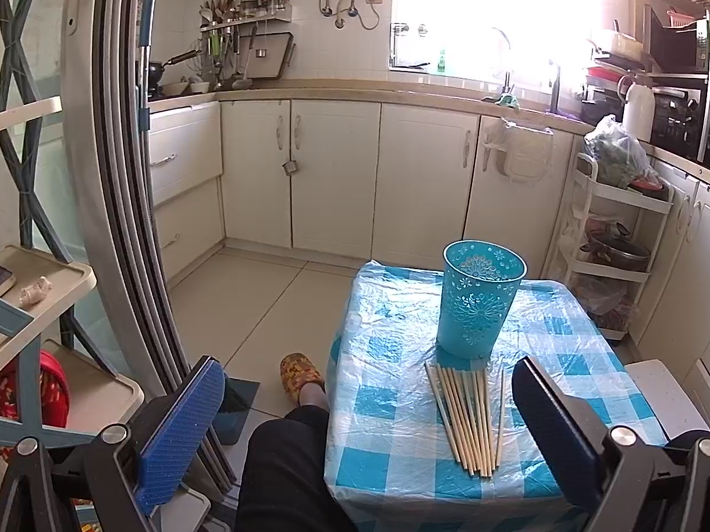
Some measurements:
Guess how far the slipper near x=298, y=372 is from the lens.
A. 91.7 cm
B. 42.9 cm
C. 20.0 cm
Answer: A
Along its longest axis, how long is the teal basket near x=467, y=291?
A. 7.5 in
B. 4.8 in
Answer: A
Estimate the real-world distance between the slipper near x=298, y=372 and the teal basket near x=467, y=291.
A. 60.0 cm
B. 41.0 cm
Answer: A
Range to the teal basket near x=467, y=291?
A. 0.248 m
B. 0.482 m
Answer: B
